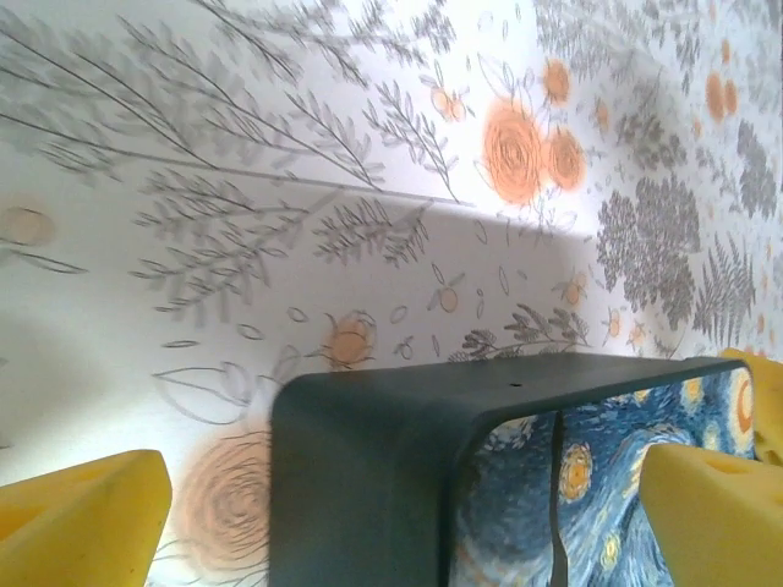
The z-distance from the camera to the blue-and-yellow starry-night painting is 8.9 centimeters.
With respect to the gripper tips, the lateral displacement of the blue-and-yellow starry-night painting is 1.9 centimeters right.
